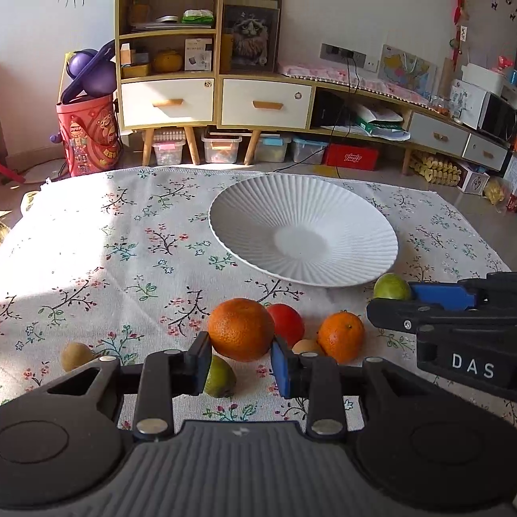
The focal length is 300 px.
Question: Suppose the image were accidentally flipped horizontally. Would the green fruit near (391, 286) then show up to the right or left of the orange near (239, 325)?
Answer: Left.

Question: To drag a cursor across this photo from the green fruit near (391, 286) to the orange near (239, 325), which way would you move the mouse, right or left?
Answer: Left.

